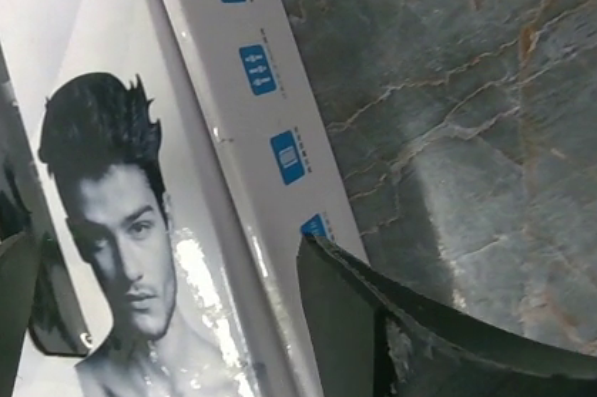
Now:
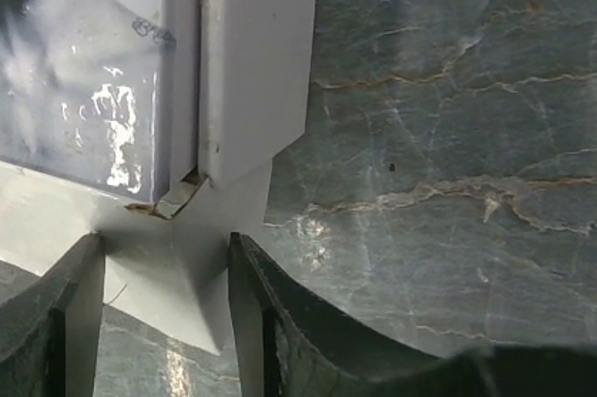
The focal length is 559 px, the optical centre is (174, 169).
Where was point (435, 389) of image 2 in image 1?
on the gripper
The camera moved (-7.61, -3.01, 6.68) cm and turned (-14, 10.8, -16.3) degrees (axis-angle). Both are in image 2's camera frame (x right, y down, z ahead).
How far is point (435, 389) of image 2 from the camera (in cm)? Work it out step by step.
Same point in image 1: it moves with the camera, so can't triangulate
Depth by eye ≈ 3.9 cm
